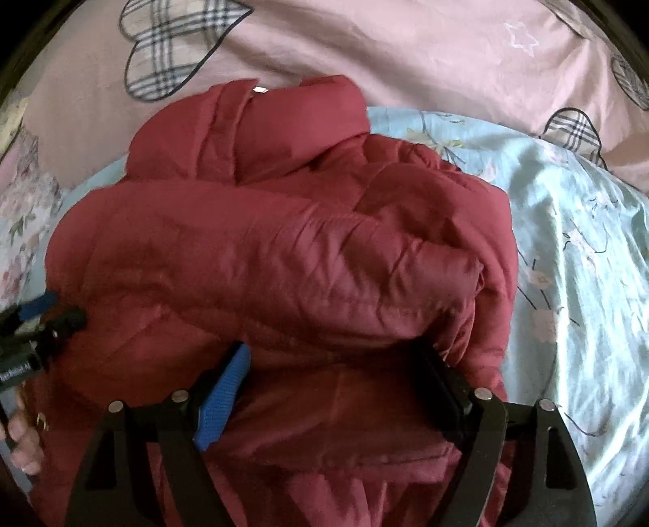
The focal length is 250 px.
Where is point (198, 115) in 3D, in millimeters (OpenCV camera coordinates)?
(-119, -148, 169)

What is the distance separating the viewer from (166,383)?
0.307 ft

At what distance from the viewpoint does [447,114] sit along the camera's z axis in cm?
22.2

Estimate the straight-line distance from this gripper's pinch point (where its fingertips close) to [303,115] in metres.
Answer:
0.165

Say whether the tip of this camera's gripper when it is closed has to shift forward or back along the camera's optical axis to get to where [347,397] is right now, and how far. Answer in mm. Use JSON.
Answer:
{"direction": "back", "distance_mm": 36}

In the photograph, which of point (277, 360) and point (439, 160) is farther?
point (439, 160)

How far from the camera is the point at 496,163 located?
192mm

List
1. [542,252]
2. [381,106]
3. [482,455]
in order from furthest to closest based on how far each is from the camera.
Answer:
1. [381,106]
2. [542,252]
3. [482,455]

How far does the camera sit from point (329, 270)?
0.314ft

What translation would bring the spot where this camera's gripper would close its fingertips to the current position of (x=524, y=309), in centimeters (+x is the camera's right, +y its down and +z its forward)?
(13.6, -1.4, 0.6)

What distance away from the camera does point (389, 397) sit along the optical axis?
9.2cm

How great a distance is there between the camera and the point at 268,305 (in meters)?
0.100

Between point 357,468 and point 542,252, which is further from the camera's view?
point 542,252

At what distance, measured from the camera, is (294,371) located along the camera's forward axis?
11.0 centimetres

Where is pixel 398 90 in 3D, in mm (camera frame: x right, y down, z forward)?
(78, -212, 216)

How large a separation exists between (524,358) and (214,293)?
18.3 centimetres

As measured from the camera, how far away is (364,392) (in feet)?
0.312

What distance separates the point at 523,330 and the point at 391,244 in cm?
12.1

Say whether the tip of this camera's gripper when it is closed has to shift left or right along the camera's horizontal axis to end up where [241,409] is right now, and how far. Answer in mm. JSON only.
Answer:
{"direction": "left", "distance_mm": 38}

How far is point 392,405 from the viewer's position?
8.8 cm

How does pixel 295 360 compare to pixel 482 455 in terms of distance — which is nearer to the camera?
pixel 482 455

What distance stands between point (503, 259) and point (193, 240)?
149 mm

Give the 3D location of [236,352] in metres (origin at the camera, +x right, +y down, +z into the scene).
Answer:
(-0.039, 0.031, 0.097)

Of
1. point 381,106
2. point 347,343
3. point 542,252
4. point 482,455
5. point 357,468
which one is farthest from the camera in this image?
point 381,106

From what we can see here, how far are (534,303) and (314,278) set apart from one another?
15.9cm

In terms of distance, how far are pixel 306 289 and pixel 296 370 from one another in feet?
0.136

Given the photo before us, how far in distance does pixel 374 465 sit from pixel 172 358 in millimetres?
102
